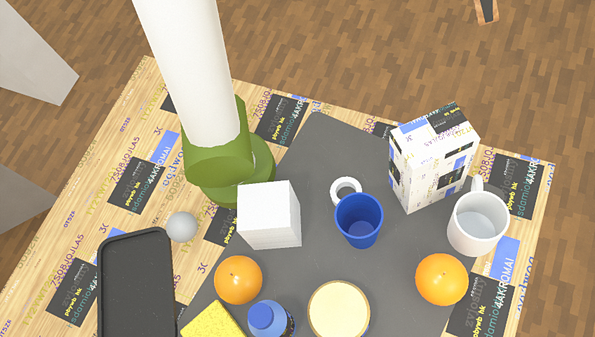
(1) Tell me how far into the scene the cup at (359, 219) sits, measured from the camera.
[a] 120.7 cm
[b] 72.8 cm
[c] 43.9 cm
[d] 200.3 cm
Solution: b
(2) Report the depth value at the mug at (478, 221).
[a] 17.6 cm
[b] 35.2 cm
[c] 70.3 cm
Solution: c
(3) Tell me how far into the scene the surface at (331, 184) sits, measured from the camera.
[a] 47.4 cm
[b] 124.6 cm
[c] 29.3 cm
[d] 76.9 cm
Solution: d
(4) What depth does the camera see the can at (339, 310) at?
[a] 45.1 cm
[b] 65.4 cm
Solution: b
